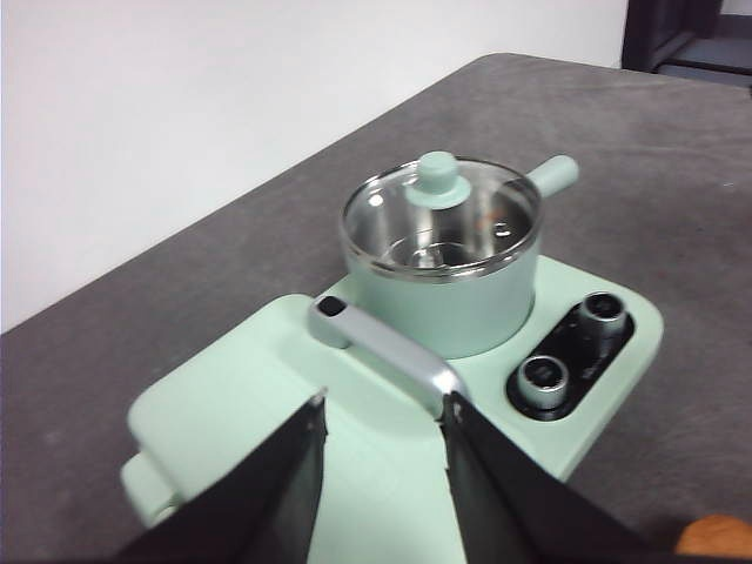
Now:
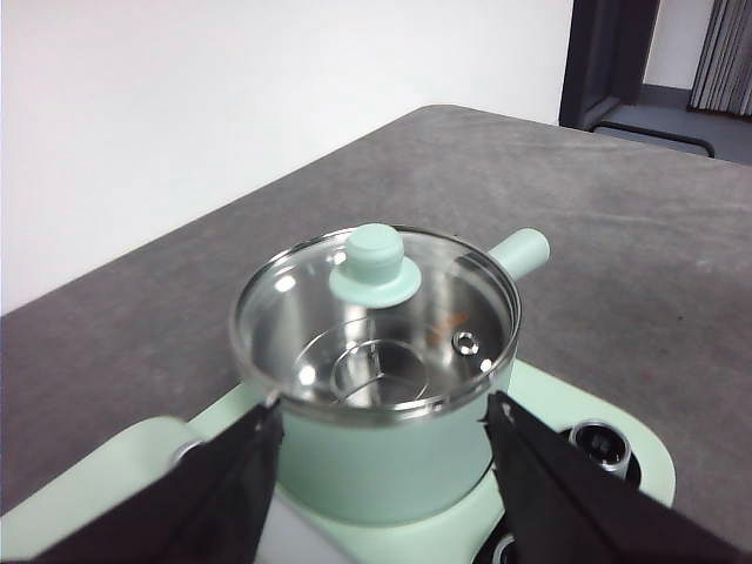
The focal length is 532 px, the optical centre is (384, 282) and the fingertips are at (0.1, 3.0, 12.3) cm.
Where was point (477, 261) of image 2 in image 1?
[512, 178]
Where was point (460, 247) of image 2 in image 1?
[500, 169]
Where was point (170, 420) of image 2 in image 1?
[301, 295]
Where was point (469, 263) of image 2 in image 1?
[506, 180]
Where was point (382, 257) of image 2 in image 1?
[442, 173]
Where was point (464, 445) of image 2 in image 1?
[500, 301]
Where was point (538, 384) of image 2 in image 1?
[562, 272]
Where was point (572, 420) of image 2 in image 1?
[587, 295]
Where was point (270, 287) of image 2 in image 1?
[366, 201]
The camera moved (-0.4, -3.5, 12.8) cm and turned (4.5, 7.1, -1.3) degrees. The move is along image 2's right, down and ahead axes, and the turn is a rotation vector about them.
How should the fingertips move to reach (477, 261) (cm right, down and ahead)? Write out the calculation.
Same point in image 1: (512, 178)
Lens distortion: small
Corrected for the turn = (512, 178) rotated by (-4.5, -7.1, 1.3) degrees = (445, 225)
Disparity in y = 225 - 261 = -36 px
Pixels from centre = 225 - 282 = -57 px
Depth = (focal length × move down - pixels from centre × move ahead) / disparity = (532 × (-3.5) - (-57) × 12.8) / (-36) = (-1862 - (-729.6)) / (-36) = -1132.4 / (-36) = 31.5 cm
Right of the camera = (x - centre x) × depth / focal length = (477 - 384) × 31.5 / 532 = 5.5 cm
Down from the camera = (y - centre y) × depth / focal length = (261 - 282) × 31.5 / 532 = -1.2 cm
Offset = (right, down, depth) - fingertips = (5.5, -1.2, 31.5) - (0.1, 3.0, 12.3) = (5.4, -4.2, 19.2) cm
Would the fingertips close on that exact spot? no
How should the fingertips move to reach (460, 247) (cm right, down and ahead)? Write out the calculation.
Same point in image 1: (500, 169)
Lens distortion: small
Corrected for the turn = (500, 169) rotated by (-4.5, -7.1, 1.3) degrees = (433, 216)
Disparity in y = 216 - 247 = -31 px
Pixels from centre = 216 - 282 = -66 px
Depth = (focal length × move down - pixels from centre × move ahead) / disparity = (532 × (-3.5) - (-66) × 12.8) / (-31) = (-1862 - (-844.8)) / (-31) = -1017.2 / (-31) = 32.8 cm
Right of the camera = (x - centre x) × depth / focal length = (460 - 384) × 32.8 / 532 = 4.7 cm
Down from the camera = (y - centre y) × depth / focal length = (247 - 282) × 32.8 / 532 = -2.2 cm
Offset = (right, down, depth) - fingertips = (4.7, -2.2, 32.8) - (0.1, 3.0, 12.3) = (4.6, -5.2, 20.5) cm
Would the fingertips close on that exact spot? no
